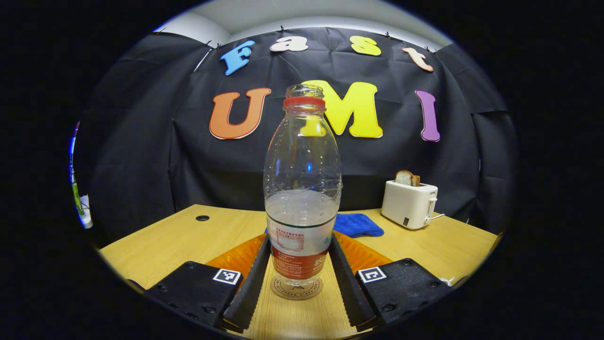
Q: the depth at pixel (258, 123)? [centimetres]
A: Roughly 58.4 cm
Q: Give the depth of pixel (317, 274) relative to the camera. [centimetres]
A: Roughly 12.8 cm
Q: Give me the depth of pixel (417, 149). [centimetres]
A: Roughly 52.9 cm
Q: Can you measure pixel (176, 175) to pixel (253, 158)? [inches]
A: Roughly 18.1 in
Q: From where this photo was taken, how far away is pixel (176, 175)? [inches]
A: Roughly 23.0 in
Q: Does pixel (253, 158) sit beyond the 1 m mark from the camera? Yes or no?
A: No
